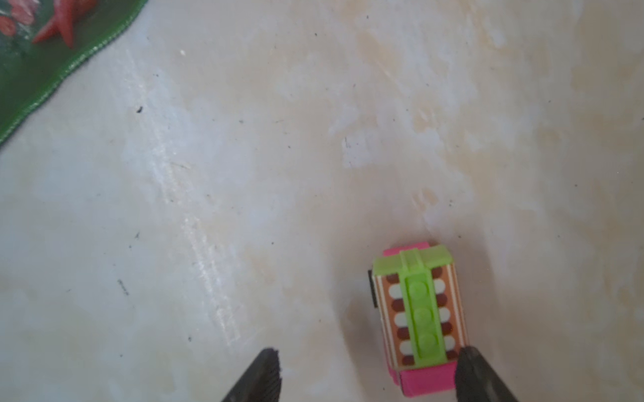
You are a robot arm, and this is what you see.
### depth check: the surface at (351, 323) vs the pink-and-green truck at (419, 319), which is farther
the surface at (351, 323)

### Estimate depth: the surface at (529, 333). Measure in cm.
13 cm

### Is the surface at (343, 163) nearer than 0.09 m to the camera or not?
no

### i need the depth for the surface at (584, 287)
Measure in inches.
5 in

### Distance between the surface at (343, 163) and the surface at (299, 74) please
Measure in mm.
35 mm

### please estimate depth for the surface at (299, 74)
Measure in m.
0.12 m

